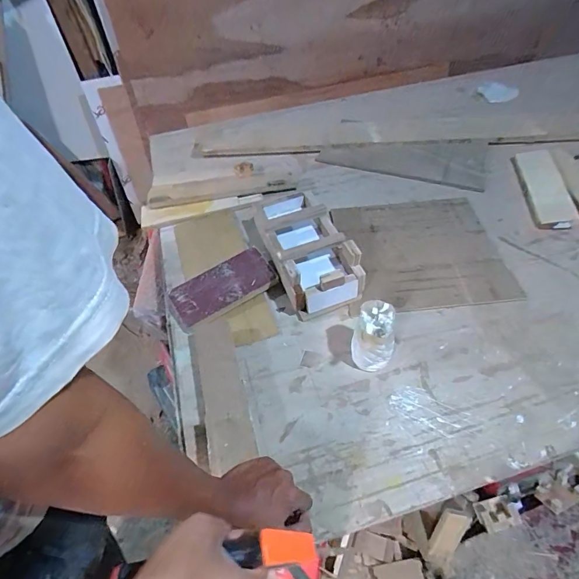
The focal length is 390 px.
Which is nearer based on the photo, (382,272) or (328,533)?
(328,533)

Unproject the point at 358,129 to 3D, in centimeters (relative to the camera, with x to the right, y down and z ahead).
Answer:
(19.6, -45.8, 110.3)

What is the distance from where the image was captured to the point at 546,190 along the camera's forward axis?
2.850 feet

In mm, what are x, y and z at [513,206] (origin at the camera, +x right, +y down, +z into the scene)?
(487, -181, 838)

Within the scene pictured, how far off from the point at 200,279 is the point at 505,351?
1.797 feet

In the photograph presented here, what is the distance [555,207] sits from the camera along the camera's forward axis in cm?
82.7

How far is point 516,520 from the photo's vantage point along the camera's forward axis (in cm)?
96.0

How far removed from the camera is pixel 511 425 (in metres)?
0.56

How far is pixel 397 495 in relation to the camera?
51.1 centimetres

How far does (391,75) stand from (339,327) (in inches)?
61.86

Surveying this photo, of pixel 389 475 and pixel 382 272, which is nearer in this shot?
pixel 389 475

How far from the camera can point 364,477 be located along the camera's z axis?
53.0cm

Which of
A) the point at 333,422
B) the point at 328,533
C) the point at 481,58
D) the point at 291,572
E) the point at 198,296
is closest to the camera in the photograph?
the point at 328,533

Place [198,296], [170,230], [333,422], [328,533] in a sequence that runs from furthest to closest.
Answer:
1. [170,230]
2. [198,296]
3. [333,422]
4. [328,533]

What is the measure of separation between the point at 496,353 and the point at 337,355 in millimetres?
259

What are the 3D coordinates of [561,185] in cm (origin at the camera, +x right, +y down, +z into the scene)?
(61.2, -23.4, 86.7)

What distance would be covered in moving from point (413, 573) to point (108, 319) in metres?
1.10

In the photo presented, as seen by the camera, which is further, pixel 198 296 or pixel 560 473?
pixel 560 473

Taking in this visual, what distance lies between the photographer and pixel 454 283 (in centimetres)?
72.1

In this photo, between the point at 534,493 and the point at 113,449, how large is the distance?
1.12 m

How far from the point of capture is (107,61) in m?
1.38

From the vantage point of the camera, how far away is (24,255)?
0.544 ft

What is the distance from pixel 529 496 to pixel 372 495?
736mm
